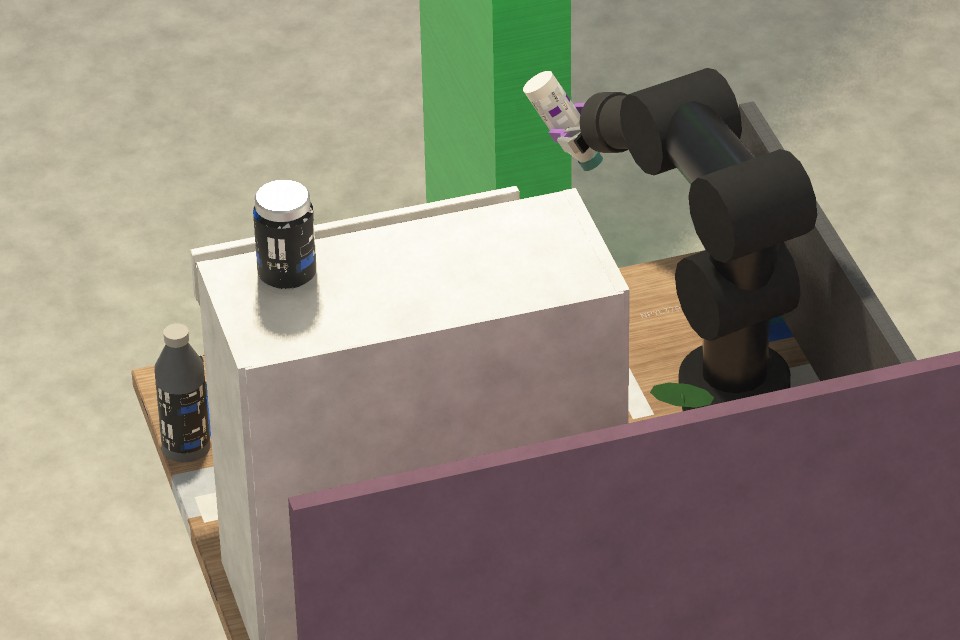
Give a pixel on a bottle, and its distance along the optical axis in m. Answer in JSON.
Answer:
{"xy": [181, 398], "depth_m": 4.541}

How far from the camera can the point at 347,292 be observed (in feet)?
13.572

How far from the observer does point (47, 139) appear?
644.2 centimetres

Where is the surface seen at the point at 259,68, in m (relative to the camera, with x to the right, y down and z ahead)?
(-0.385, -0.439, 6.593)

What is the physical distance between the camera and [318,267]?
417.2 centimetres

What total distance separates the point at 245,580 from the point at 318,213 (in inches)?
79.57

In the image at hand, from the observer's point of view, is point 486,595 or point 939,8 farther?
point 939,8

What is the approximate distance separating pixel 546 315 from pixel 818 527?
0.398 m

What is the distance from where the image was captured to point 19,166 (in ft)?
20.944

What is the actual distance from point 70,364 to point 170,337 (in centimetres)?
149.6

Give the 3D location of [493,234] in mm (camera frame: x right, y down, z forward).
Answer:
(15, -95, 4212)

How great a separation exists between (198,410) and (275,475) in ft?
1.454

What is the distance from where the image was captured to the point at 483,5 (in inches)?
216.70

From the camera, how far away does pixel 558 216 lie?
423.5 centimetres

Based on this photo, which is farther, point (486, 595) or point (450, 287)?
point (450, 287)

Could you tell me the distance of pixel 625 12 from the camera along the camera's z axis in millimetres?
6705

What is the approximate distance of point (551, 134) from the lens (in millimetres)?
4870

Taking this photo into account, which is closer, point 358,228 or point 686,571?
point 686,571
